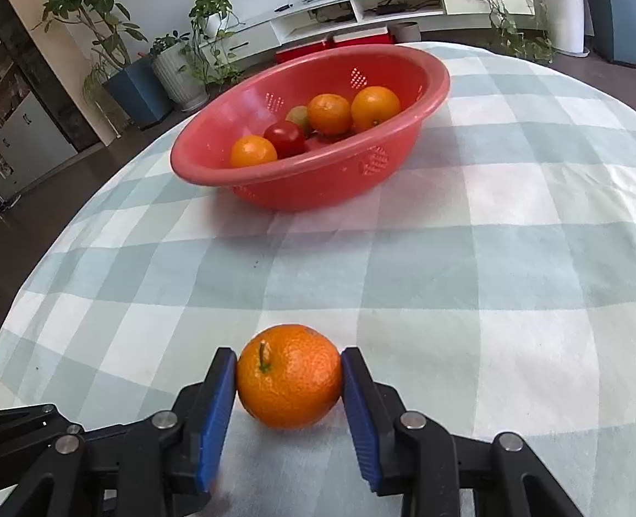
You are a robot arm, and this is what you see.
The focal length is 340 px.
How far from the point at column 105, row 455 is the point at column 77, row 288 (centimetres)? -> The distance is about 24.0 cm.
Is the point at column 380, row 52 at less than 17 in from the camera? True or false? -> True
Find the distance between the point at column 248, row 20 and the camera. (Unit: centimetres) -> It's roughly 175.9 cm from the lens.
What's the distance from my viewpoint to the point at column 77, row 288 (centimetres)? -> Maybe 24.2 cm.
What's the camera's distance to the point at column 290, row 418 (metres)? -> Close to 0.104 m.
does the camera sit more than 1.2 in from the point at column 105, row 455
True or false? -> True
